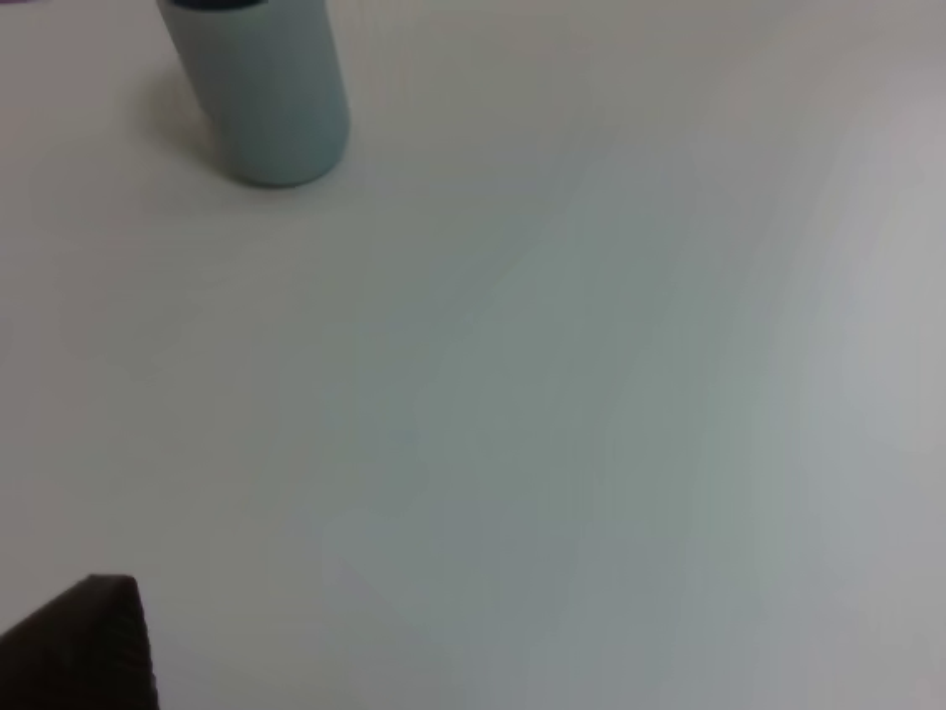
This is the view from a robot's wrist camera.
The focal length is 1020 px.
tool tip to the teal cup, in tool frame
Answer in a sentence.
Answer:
Travel 109 mm left, 29 mm up and 351 mm forward.
